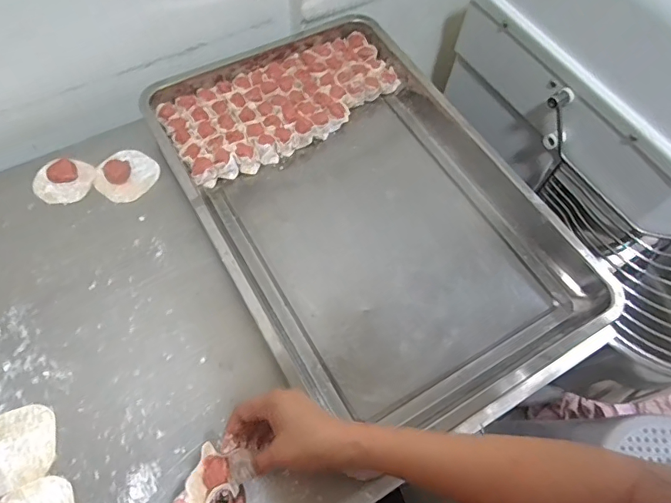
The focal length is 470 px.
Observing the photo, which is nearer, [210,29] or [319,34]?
[210,29]

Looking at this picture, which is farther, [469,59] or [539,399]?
[539,399]

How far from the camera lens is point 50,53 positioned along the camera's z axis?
647mm

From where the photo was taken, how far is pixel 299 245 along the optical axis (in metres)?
0.611

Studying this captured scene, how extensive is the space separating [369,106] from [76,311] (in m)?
0.503

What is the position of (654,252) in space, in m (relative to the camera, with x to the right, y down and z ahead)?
(0.466, 0.003, 0.698)

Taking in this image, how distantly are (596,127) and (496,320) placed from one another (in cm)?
33.6

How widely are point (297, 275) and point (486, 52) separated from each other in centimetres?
52.5

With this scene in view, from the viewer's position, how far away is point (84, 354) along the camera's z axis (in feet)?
1.726

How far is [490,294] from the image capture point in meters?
0.592

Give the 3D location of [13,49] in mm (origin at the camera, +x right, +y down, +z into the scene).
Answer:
(-432, -270, 624)

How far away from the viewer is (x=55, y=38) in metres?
0.644

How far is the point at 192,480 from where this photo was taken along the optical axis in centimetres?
41.7

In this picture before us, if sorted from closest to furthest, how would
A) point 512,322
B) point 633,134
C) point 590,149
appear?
point 512,322 → point 633,134 → point 590,149

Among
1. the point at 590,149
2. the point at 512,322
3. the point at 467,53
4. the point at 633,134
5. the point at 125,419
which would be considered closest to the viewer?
the point at 125,419

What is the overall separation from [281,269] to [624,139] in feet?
1.647

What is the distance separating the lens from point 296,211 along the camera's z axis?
0.634m

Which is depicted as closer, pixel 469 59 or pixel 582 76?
pixel 582 76

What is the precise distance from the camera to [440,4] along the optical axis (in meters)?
0.871

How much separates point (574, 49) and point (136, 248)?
68.5cm

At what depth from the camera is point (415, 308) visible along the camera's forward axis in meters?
0.578

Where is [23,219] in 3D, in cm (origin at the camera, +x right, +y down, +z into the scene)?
(-40.6, -4.2, 60.3)

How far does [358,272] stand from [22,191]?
459mm
